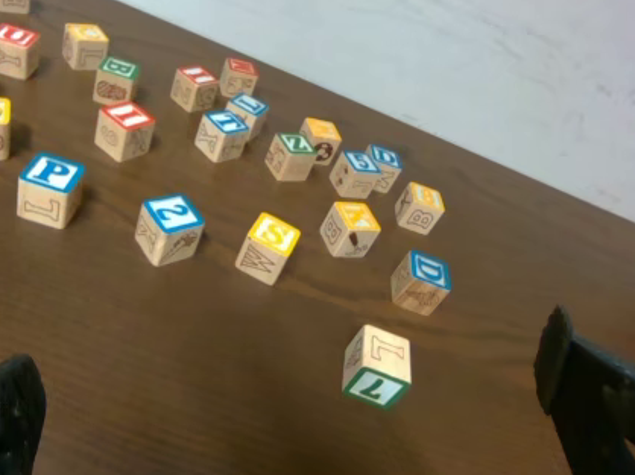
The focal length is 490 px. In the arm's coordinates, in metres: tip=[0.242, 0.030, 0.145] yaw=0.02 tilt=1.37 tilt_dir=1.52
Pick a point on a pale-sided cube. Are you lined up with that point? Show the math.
Pale-sided cube: at (377, 375)
Going straight down, the gripper lands: below the picture
Offset right in the picture ≈ 0.103 m
Offset up in the picture ≈ 0.109 m
Picture right, in the arm's axes = (cos(yaw), sin(yaw)) = (cos(0.02), sin(0.02)) = (1.000, 0.020)
Picture up, in the arm's axes = (-sin(yaw), cos(yaw)) = (-0.020, 1.000)
Move = offset right × picture right + offset up × picture up = 0.103 × (1.000, 0.020) + 0.109 × (-0.020, 1.000) = (0.101, 0.111) m
Goal = tip + move = (0.242, 0.030) + (0.101, 0.111) = (0.343, 0.141) m
Distance to move = √(0.101² + 0.111²) = 0.150 m
Lined up (within 0.02 m)? 0.150 ≥ 0.02, so no
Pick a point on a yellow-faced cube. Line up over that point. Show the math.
Yellow-faced cube: at (272, 235)
Going straight down, the gripper lands: below the picture
Offset right in the picture ≈ 0.037 m
Offset up in the picture ≈ 0.191 m
Picture right, in the arm's axes = (cos(yaw), sin(yaw)) = (cos(0.02), sin(0.02)) = (1.000, 0.020)
Picture up, in the arm's axes = (-sin(yaw), cos(yaw)) = (-0.020, 1.000)
Move = offset right × picture right + offset up × picture up = 0.037 × (1.000, 0.020) + 0.191 × (-0.020, 1.000) = (0.033, 0.192) m
Goal = tip + move = (0.242, 0.030) + (0.033, 0.192) = (0.275, 0.222) m
Distance to move = √(0.033² + 0.192²) = 0.195 m
Lined up before the move (within 0.02 m)? 0.195 ≥ 0.02, so no
